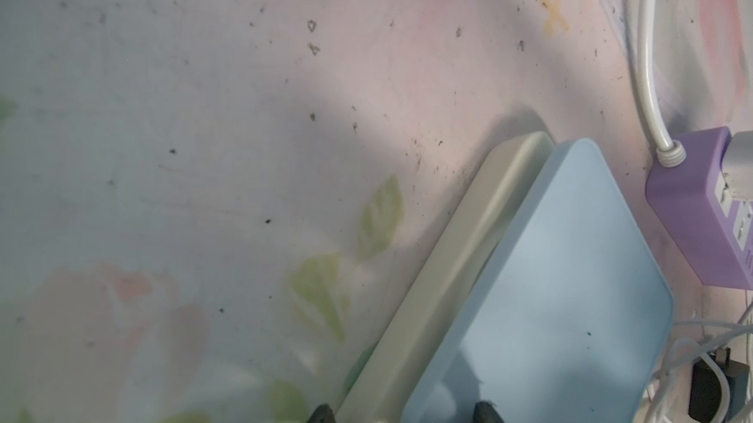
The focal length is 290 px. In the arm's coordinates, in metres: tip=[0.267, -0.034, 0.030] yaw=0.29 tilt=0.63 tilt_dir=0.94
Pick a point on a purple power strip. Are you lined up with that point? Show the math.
Purple power strip: at (715, 228)
Where the gripper would land, going straight down: (403, 407)
Gap right in the image ≈ 0.238 m
Gap up in the image ≈ 0.050 m
Image right, in the arm's axes = (cos(yaw), sin(yaw)) = (cos(0.29), sin(0.29)) = (0.958, 0.286)
Image up, in the arm's axes = (-sin(yaw), cos(yaw)) = (-0.286, 0.958)
Move = gap right × image right + gap up × image up = 0.238 × (0.958, 0.286) + 0.050 × (-0.286, 0.958) = (0.214, 0.116) m
Target = tip + move = (0.267, -0.034) + (0.214, 0.116) = (0.481, 0.082) m
Distance to move = √(0.214² + 0.116²) = 0.243 m
Lined up (within 0.02 m)? 0.243 ≥ 0.02, so no
